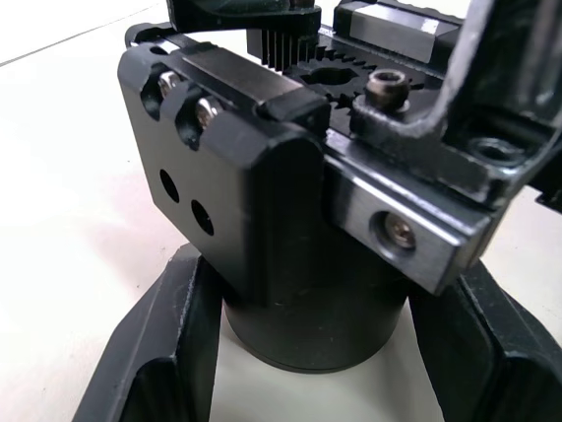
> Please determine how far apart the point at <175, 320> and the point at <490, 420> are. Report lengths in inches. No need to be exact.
Straight line: 2 inches.
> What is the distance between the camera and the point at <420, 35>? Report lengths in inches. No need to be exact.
It's roughly 3 inches from the lens.
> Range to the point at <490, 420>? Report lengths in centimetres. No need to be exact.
I'd estimate 6 centimetres.
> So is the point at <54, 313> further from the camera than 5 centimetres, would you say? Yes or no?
Yes.
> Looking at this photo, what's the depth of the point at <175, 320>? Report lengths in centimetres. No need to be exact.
Maybe 6 centimetres.
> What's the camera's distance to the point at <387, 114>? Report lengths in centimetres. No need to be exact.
5 centimetres from the camera.
